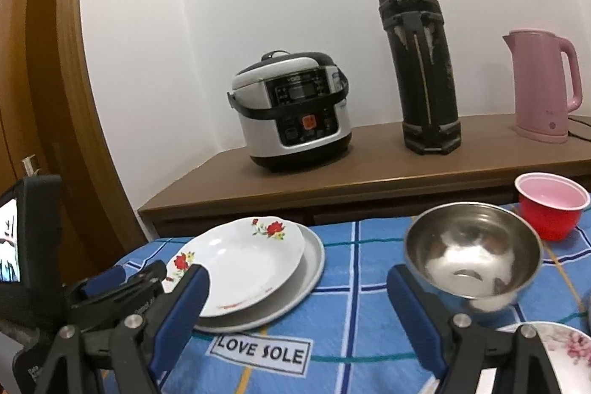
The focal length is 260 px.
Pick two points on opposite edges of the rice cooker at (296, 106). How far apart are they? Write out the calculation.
True size ≈ 20.8 cm
Edges: (241, 128), (349, 86)
Size in the image = √((349 − 241)² + (128 − 86)²) = 116 px
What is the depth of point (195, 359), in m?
0.194
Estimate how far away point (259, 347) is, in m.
0.201
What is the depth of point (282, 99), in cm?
39.7
